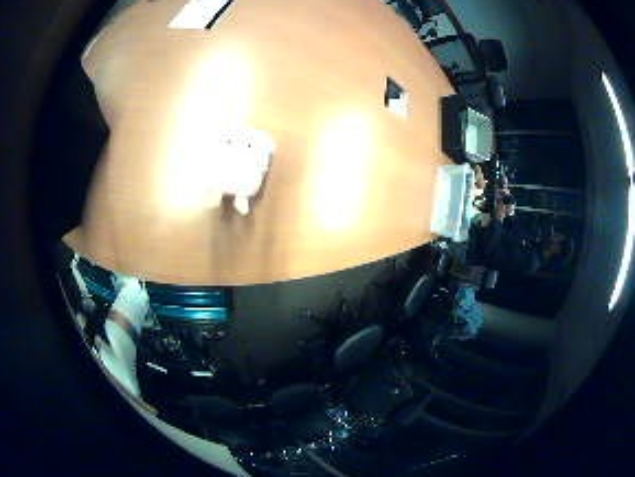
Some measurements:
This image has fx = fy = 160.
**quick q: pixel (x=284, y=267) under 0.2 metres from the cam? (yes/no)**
No.

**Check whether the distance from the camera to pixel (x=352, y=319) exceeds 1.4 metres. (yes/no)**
Yes.

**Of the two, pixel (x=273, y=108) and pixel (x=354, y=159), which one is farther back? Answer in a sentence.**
Of pixel (x=273, y=108) and pixel (x=354, y=159), the camera is farther from pixel (x=354, y=159).

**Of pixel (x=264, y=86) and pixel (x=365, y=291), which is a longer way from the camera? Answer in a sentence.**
For pixel (x=264, y=86) versus pixel (x=365, y=291), the deeper object is pixel (x=365, y=291).

